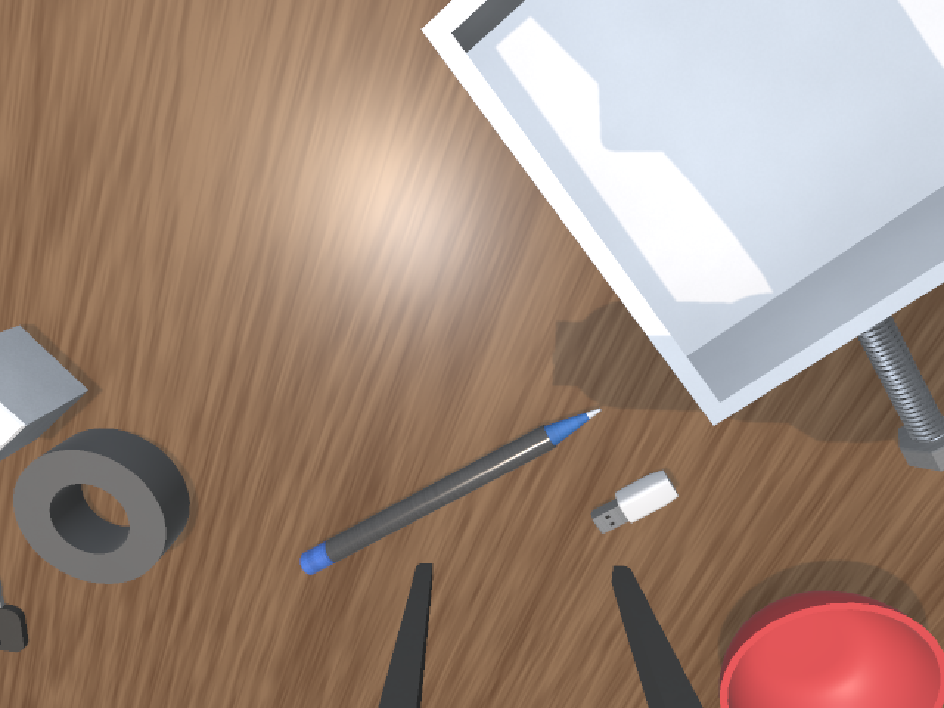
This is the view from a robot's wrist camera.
Where does the tray at x=726, y=162 sit relative to the end effector, in its frame, along all three axes? A rough figure will do. Reply in plain English.
Shift 3 inches to the right, 3 inches up and 4 inches forward.
left or right of the gripper, the point at x=872, y=198? Reply in plain English.
right
Looking at this frame, how far are the fingertips from the plug at x=634, y=502? A rough figure will do. Reply in plain English.
Close to 5 inches.
Is the roll of tape at x=84, y=531 beyond where the jaws end up after a 3 inches advance along their pointing direction? Reply YES or NO.
YES
